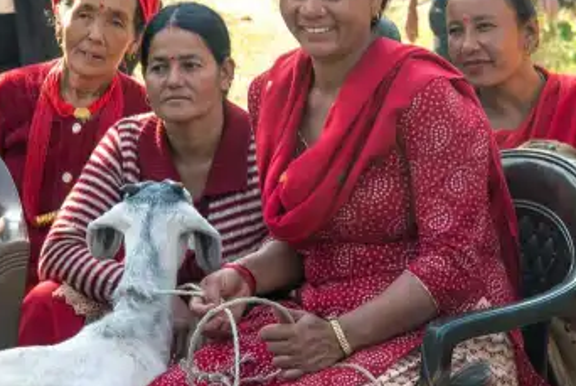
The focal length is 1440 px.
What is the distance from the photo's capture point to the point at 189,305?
3.59 metres

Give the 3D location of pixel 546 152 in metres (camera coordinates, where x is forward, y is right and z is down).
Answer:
(3.85, 0.69, -0.11)

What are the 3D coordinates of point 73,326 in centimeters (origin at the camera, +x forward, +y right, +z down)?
(390, -58, 36)

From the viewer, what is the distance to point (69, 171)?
4.56 metres

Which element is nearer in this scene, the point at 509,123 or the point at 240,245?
the point at 240,245

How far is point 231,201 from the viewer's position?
3892 mm

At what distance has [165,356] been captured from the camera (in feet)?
11.4

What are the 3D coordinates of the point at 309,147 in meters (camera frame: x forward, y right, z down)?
(3.57, 0.05, -0.11)

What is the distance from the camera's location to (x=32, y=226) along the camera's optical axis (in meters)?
4.54

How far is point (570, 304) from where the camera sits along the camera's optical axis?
3.50m

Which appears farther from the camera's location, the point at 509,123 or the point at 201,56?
the point at 509,123

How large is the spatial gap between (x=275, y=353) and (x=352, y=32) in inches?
31.4

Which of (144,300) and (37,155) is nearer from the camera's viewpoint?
(144,300)

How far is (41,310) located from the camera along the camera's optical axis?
3.95 metres

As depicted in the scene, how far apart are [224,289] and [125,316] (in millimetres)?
266

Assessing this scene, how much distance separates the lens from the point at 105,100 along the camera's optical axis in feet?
15.1

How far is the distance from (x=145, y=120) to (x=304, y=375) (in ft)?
3.41

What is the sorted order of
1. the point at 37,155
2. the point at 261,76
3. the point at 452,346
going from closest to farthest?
the point at 452,346
the point at 261,76
the point at 37,155

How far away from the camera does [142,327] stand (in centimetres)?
342

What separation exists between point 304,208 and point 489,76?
4.70ft

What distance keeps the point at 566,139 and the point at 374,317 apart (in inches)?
52.6

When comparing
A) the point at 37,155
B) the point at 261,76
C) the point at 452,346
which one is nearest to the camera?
the point at 452,346

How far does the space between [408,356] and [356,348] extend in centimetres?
13
